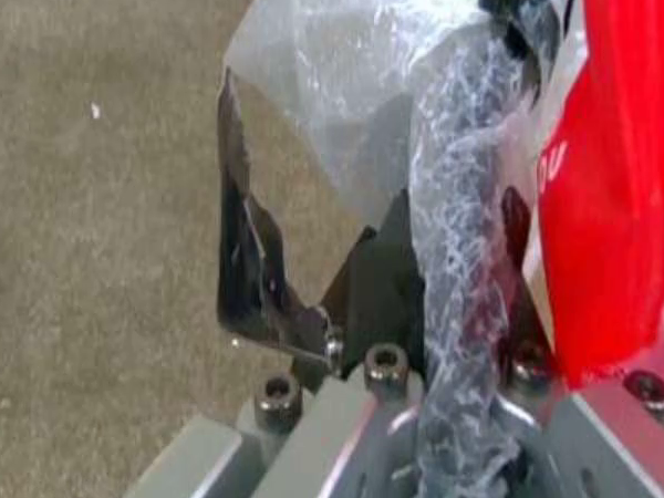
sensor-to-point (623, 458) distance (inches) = 2.9
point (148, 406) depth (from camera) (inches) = 15.6
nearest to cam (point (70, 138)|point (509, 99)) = point (509, 99)
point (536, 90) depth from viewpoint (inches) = 4.5
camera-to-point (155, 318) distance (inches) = 17.0
